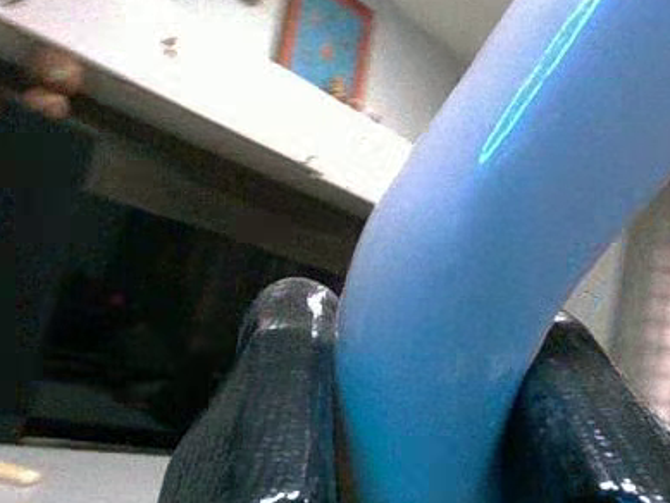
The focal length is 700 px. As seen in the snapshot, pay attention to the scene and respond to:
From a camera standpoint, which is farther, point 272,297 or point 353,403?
point 272,297

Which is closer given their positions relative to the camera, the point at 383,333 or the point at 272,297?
the point at 383,333

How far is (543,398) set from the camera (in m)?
0.066

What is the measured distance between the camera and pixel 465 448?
0.069m

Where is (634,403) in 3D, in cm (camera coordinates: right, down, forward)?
(2.9, 1.5, 6.6)

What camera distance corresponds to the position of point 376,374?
2.72 inches

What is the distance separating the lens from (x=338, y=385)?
0.073 metres

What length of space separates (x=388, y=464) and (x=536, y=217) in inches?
1.13

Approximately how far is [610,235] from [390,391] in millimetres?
27

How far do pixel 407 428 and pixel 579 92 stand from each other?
36mm

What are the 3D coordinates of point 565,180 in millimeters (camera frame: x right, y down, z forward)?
(21, -7, 64)

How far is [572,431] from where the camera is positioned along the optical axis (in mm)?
61

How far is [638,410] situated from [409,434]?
2.2 centimetres

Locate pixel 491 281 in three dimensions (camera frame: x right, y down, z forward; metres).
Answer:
(0.015, 0.003, 0.065)

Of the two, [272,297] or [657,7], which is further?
[272,297]

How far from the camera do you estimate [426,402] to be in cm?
6.8

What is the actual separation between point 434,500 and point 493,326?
0.064 ft

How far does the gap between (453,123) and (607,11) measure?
0.66 inches

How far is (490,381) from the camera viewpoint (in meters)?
0.068

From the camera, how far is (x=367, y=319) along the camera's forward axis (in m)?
0.070

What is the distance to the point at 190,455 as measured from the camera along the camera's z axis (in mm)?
62
